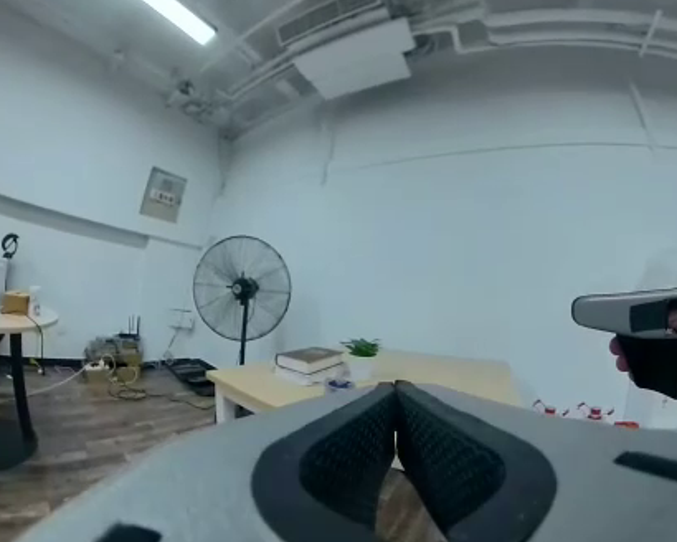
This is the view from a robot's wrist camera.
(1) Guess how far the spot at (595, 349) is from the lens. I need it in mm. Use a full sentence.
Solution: Seen from the camera, the spot at (595, 349) lies at a depth of 898 mm.
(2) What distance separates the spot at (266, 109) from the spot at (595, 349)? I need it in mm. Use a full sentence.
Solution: Measured in 3D, the distance from the spot at (266, 109) to the spot at (595, 349) is 3723 mm.
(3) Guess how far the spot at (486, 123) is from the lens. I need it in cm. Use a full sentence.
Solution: The distance between the lens and the spot at (486, 123) is 141.8 cm.
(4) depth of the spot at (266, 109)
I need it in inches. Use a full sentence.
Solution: The camera sees the spot at (266, 109) at a depth of 105.0 in.
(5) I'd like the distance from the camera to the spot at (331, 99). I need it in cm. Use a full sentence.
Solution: In this image, the depth of the spot at (331, 99) is roughly 223.4 cm.
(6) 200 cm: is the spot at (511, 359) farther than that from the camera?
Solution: no
